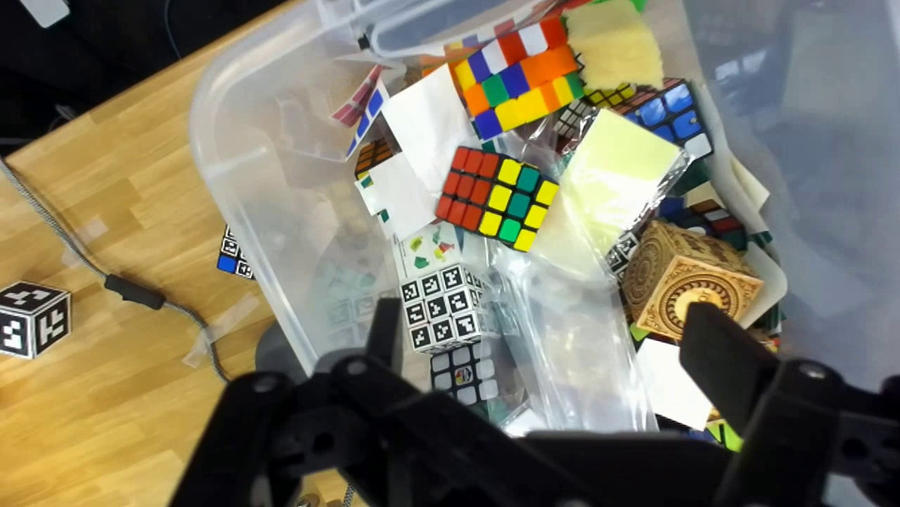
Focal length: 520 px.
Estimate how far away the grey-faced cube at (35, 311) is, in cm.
56.3
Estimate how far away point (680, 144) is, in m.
0.366
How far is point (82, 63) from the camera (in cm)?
122.1
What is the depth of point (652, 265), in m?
0.342
